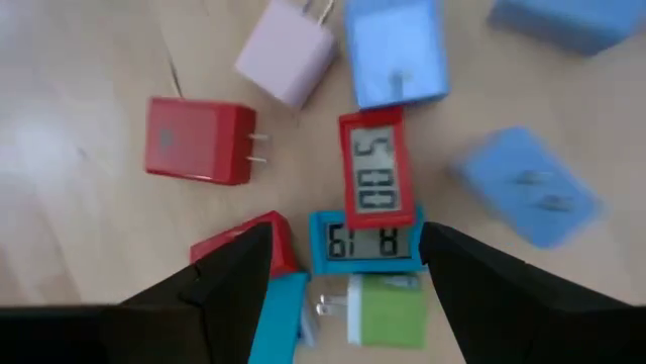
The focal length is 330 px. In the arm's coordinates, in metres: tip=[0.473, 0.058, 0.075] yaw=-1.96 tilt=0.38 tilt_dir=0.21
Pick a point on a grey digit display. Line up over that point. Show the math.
Grey digit display: pixel (375, 182)
Where the gripper would land: (367, 211)
Gap right in the picture: about 0.004 m
Gap up in the picture: about 0.016 m
Picture right, in the arm's axes = (cos(yaw), sin(yaw)) = (cos(-1.96), sin(-1.96)) = (-0.379, -0.925)
Picture up, in the arm's axes = (-sin(yaw), cos(yaw)) = (0.925, -0.379)
Move = gap right * picture right + gap up * picture up = 0.004 * (-0.379, -0.925) + 0.016 * (0.925, -0.379) = (0.013, -0.010) m
Goal = tip + move = (0.473, 0.058) + (0.013, -0.010) = (0.486, 0.048) m
Length of the move = sqrt(0.013^2 + (-0.010)^2) = 0.016 m
Lined up before moving (within 0.02 m)? 0.016 < 0.02, so yes
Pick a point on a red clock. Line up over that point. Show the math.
Red clock: pixel (380, 206)
Where the gripper would land: (367, 211)
Gap right in the picture: about 0.006 m
Gap up in the picture: about 0.004 m
Picture right, in the arm's axes = (cos(yaw), sin(yaw)) = (cos(-1.96), sin(-1.96)) = (-0.379, -0.925)
Picture up, in the arm's axes = (-sin(yaw), cos(yaw)) = (0.925, -0.379)
Move = gap right * picture right + gap up * picture up = 0.006 * (-0.379, -0.925) + 0.004 * (0.925, -0.379) = (0.001, -0.007) m
Goal = tip + move = (0.473, 0.058) + (0.001, -0.007) = (0.474, 0.051) m
Length of the move = sqrt(0.001^2 + (-0.007)^2) = 0.007 m
Lined up before moving (within 0.02 m)? 0.007 < 0.02, so yes
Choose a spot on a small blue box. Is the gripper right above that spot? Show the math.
Small blue box: pixel (586, 25)
Where the gripper would land: (367, 211)
Gap right in the picture: about 0.097 m
Gap up in the picture: about 0.086 m
Picture right, in the arm's axes = (cos(yaw), sin(yaw)) = (cos(-1.96), sin(-1.96)) = (-0.379, -0.925)
Picture up, in the arm's axes = (-sin(yaw), cos(yaw)) = (0.925, -0.379)
Move = gap right * picture right + gap up * picture up = 0.097 * (-0.379, -0.925) + 0.086 * (0.925, -0.379) = (0.043, -0.122) m
Goal = tip + move = (0.473, 0.058) + (0.043, -0.122) = (0.516, -0.064) m
Length of the move = sqrt(0.043^2 + (-0.122)^2) = 0.129 m
Lined up (within 0.02 m)? 0.129 >= 0.02, so no
